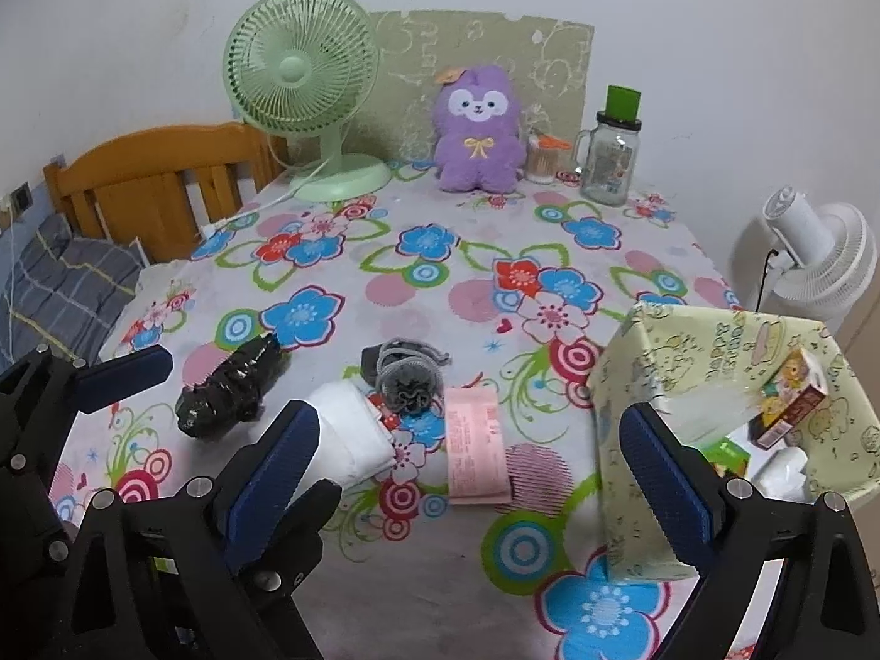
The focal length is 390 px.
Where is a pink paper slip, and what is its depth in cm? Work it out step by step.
Position in the image: (476, 449)
Edges: (445, 448), (504, 444)
Size in pixels = √((504 − 445)² + (448 − 444)²) = 59 px
Actual size ≈ 4.0 cm
Distance from the camera = focal length × actual size ÷ size in pixels = 390 × 4.0 ÷ 59 = 26.4 cm
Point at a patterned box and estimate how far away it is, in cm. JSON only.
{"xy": [692, 364], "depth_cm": 24.7}
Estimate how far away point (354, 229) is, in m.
0.484
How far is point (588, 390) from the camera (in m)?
0.298
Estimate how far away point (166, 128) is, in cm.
59.1
